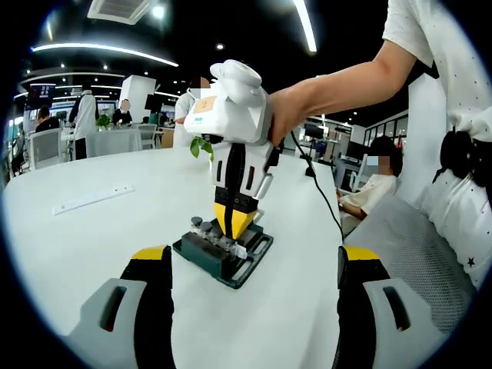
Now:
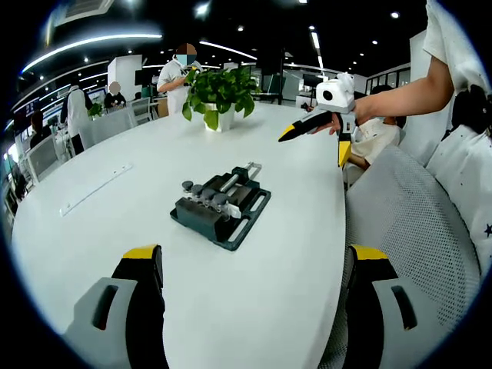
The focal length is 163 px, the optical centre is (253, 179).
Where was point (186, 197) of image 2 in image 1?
[192, 232]
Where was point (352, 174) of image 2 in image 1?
[348, 224]
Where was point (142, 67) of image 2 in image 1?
[154, 92]
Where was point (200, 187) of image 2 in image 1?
[209, 225]
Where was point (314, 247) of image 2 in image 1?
[315, 290]
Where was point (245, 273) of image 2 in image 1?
[248, 310]
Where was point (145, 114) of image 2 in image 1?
[149, 141]
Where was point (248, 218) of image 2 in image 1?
[251, 260]
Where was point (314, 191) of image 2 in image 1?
[313, 239]
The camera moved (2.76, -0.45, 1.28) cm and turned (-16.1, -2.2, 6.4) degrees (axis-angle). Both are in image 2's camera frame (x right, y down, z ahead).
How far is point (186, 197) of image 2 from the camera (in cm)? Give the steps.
In image 1: (192, 232)
Lens distortion: too large to triangulate
Depth ≈ 24.4 cm
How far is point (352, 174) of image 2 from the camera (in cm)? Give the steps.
In image 1: (348, 224)
Lens distortion: too large to triangulate
Depth ≈ 94.2 cm
